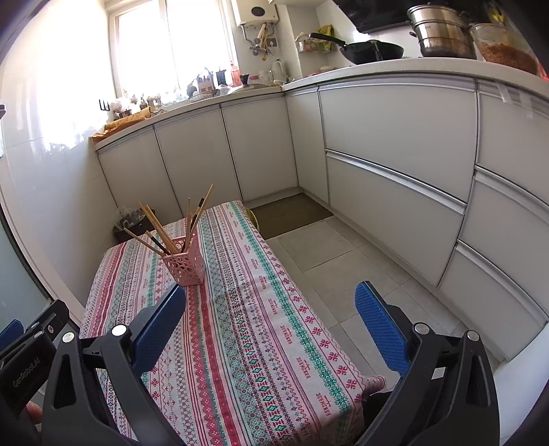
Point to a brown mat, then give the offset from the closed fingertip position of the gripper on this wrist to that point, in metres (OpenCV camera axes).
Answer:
(292,214), offset (0.130, -0.114, 1.164)

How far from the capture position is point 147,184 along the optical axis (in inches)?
42.68

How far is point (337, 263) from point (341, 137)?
0.54 meters

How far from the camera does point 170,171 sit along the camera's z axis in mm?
1104

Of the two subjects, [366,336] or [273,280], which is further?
[366,336]

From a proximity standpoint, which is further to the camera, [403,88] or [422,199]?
[422,199]

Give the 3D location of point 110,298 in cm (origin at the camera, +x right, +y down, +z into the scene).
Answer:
(-45.8, 20.4, 45.1)

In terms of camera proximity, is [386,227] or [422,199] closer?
[422,199]

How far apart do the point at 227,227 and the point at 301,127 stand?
771 mm

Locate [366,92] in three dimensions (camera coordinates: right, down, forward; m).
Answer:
(0.328, -0.459, 0.558)

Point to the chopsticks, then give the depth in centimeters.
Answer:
[161, 231], 45.9 centimeters

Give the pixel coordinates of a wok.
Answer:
(371, 51)

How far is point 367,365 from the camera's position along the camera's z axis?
1.578 ft

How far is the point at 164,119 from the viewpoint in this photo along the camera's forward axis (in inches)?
37.63

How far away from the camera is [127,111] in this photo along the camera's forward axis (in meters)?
1.22

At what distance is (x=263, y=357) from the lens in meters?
0.29

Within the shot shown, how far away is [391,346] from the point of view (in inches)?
2.68

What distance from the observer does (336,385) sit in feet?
0.75

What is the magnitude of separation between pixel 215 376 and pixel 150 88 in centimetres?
196.2

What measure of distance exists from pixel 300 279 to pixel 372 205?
42.4 cm
